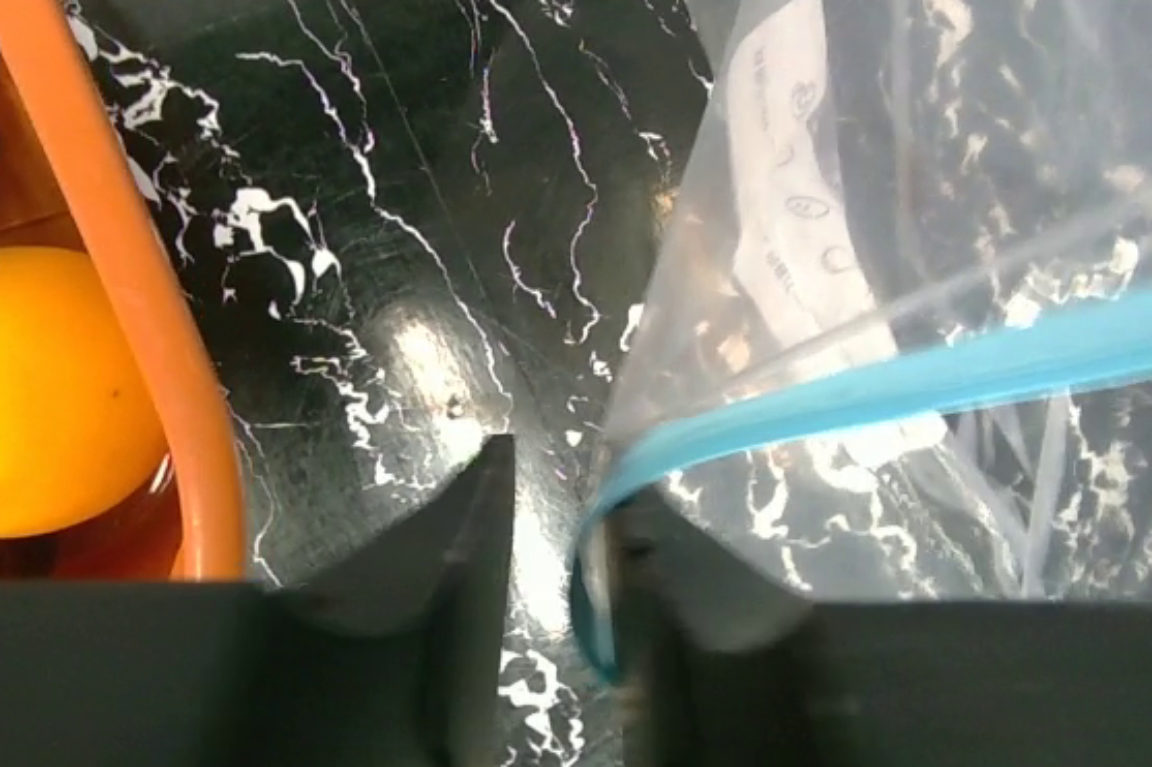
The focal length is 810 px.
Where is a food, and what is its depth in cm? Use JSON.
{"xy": [29, 414], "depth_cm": 16.1}
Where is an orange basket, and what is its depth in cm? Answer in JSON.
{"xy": [71, 145], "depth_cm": 11.4}
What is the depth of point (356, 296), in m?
0.293
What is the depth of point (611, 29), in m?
0.316
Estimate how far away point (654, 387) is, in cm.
33.5
